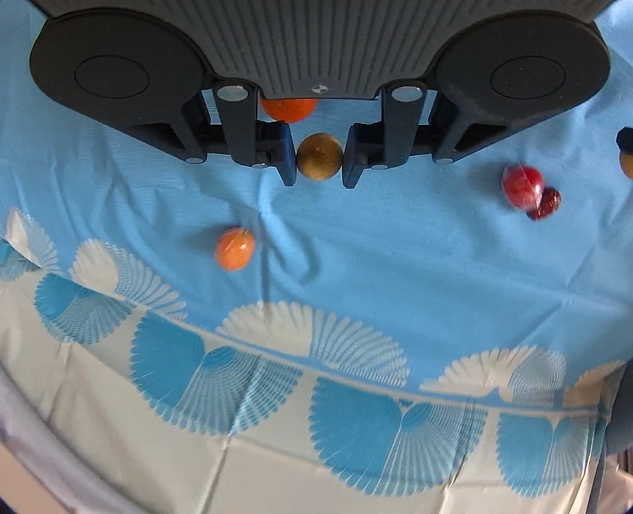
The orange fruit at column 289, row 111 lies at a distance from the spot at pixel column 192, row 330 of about 38 centimeters.
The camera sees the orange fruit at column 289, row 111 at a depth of 17 centimeters.
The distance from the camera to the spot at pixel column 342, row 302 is 31 centimeters.
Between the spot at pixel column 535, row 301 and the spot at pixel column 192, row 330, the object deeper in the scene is the spot at pixel column 192, row 330.
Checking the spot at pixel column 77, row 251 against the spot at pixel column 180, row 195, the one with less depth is the spot at pixel column 180, row 195.
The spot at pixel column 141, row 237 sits 31 centimeters from the camera.
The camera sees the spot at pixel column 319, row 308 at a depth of 32 centimeters.
